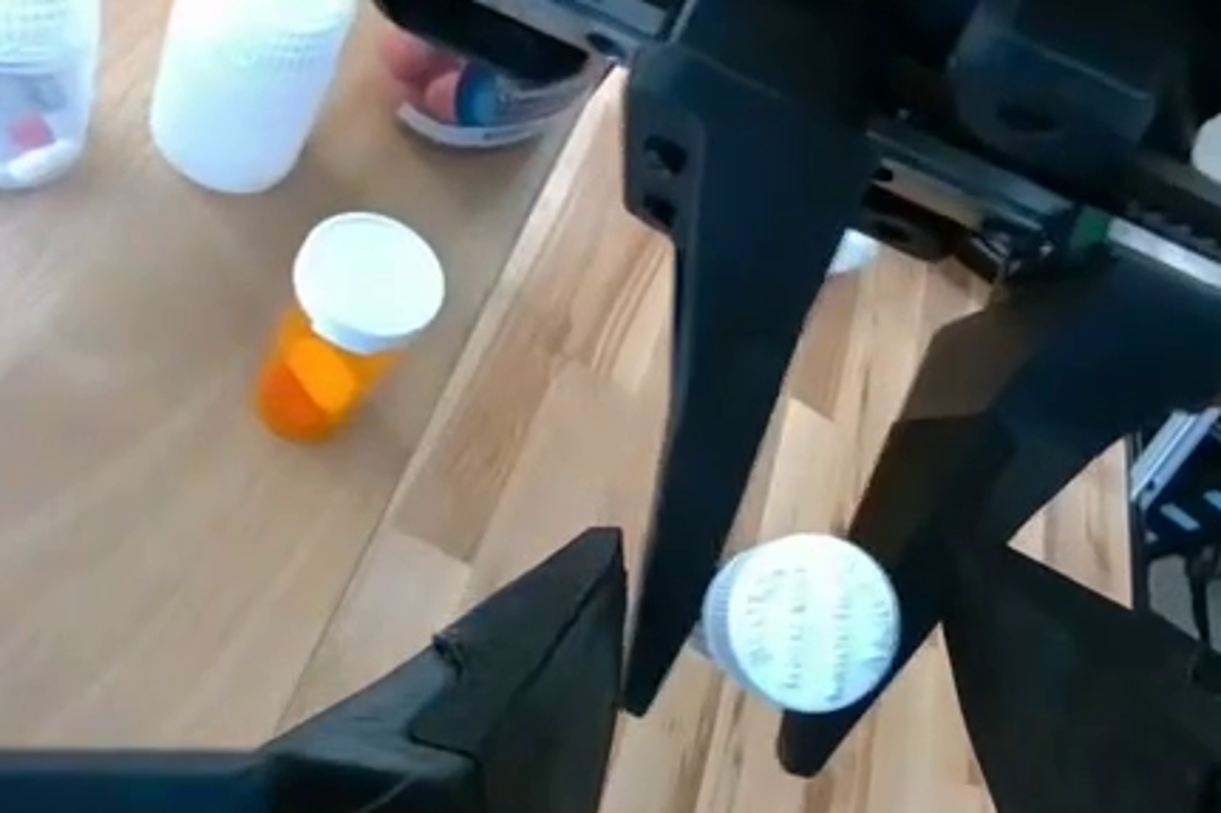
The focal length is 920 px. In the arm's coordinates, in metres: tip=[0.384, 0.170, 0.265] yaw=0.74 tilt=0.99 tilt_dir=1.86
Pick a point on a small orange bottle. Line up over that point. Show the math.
Small orange bottle: at (330, 335)
Where the gripper would land: (704, 619)
Offset right in the image ≈ -0.049 m
Offset up in the image ≈ 0.059 m
Image right, in the arm's axes = (cos(yaw), sin(yaw)) = (cos(0.74), sin(0.74)) = (0.738, 0.674)
Image up, in the arm's axes = (-sin(yaw), cos(yaw)) = (-0.674, 0.738)
Move = offset right × image right + offset up × image up = -0.049 × (0.738, 0.674) + 0.059 × (-0.674, 0.738) = (-0.076, 0.011) m
New position = tip + move = (0.384, 0.170) + (-0.076, 0.011) = (0.308, 0.181) m
Length of the move = √((-0.076)² + 0.011²) = 0.077 m
Lined up before moving (within 0.02 m)? 0.077 ≥ 0.02, so no
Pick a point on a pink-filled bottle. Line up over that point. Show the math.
Pink-filled bottle: at (471, 97)
Where the gripper would land: (704, 619)
Offset right in the image ≈ -0.026 m
Offset up in the image ≈ 0.158 m
Image right, in the arm's axes = (cos(yaw), sin(yaw)) = (cos(0.74), sin(0.74)) = (0.738, 0.674)
Image up, in the arm's axes = (-sin(yaw), cos(yaw)) = (-0.674, 0.738)
Move = offset right × image right + offset up × image up = -0.026 × (0.738, 0.674) + 0.158 × (-0.674, 0.738) = (-0.126, 0.099) m
New position = tip + move = (0.384, 0.170) + (-0.126, 0.099) = (0.258, 0.269) m
Length of the move = √((-0.126)² + 0.099²) = 0.160 m
Lined up before moving (within 0.02 m)? 0.160 ≥ 0.02, so no
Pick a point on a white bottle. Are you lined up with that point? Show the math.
White bottle: at (245, 41)
Where the gripper would land: (704, 619)
Offset right in the image ≈ -0.079 m
Offset up in the image ≈ 0.123 m
Image right, in the arm's axes = (cos(yaw), sin(yaw)) = (cos(0.74), sin(0.74)) = (0.738, 0.674)
Image up, in the arm's axes = (-sin(yaw), cos(yaw)) = (-0.674, 0.738)
Move = offset right × image right + offset up × image up = -0.079 × (0.738, 0.674) + 0.123 × (-0.674, 0.738) = (-0.141, 0.038) m
New position = tip + move = (0.384, 0.170) + (-0.141, 0.038) = (0.243, 0.208) m
Length of the move = √((-0.141)² + 0.038²) = 0.146 m
Lined up (within 0.02 m)? 0.146 ≥ 0.02, so no
